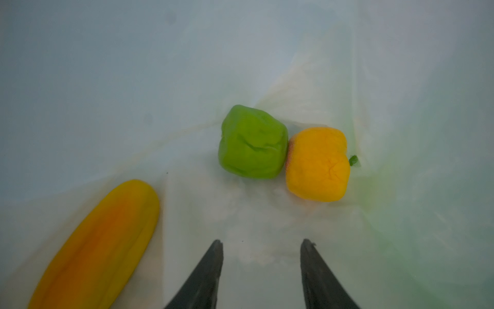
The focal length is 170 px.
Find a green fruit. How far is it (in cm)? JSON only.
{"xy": [254, 135], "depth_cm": 16.2}
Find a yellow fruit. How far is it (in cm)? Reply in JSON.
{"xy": [88, 273], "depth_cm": 14.2}
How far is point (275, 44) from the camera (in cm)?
33.1
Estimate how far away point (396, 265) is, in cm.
15.9
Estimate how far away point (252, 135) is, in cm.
16.2
